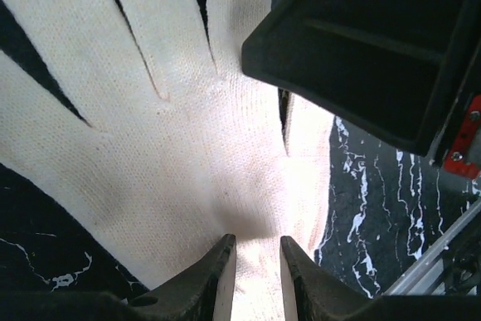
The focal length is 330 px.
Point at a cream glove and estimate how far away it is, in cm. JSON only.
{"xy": [176, 162], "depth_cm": 13.2}
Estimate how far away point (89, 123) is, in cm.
11.3
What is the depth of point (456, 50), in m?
0.068
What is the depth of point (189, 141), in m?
0.134
